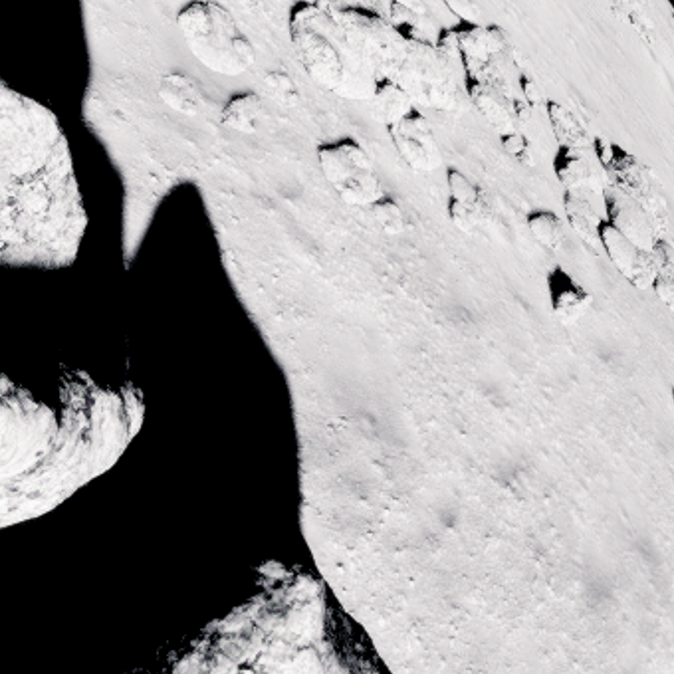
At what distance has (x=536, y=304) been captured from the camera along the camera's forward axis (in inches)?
412

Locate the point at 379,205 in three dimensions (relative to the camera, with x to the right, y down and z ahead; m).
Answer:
(0.58, -1.80, 8.41)

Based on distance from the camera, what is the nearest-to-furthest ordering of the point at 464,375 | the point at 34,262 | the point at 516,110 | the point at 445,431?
1. the point at 34,262
2. the point at 445,431
3. the point at 464,375
4. the point at 516,110

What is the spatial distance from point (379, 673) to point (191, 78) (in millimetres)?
6098

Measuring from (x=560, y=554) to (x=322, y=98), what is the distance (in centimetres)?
689

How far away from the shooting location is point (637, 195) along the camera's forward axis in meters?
14.3

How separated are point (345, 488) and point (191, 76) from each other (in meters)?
4.83

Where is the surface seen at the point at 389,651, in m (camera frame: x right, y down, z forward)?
(0.50, 2.91, 6.18)

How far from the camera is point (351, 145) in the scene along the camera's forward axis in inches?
327

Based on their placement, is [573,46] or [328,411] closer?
[328,411]

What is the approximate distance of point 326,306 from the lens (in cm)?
722

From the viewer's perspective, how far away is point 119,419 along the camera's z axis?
342 cm

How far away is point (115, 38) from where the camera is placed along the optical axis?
6468 millimetres

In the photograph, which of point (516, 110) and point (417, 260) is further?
point (516, 110)

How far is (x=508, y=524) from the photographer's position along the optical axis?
8044mm

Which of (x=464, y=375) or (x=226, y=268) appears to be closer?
(x=226, y=268)

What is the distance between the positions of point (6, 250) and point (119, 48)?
4.16m

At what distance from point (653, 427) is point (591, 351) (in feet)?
6.80

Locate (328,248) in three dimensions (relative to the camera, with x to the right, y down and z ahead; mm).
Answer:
(-102, -1086, 7560)

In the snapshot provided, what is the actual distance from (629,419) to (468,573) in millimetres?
5606

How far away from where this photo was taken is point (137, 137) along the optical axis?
6.24 m

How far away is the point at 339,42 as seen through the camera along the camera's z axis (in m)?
8.75

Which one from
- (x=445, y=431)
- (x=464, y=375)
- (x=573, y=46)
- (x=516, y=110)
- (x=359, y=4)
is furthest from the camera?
(x=573, y=46)
